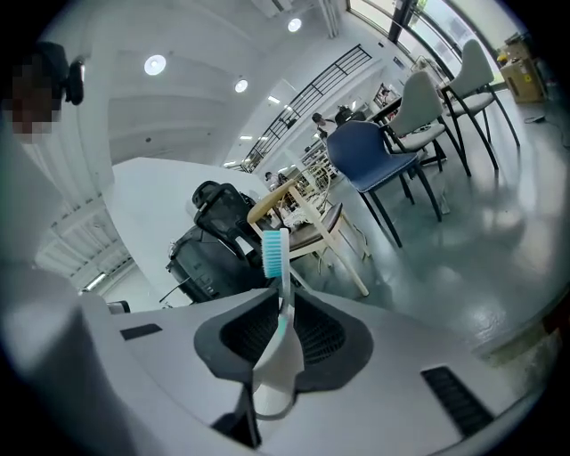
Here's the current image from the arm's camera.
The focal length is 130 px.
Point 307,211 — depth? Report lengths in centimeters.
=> 52.5 cm
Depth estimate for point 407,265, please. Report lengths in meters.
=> 0.552 m
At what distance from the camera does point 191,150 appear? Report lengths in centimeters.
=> 531.8 cm
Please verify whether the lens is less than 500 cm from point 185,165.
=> yes
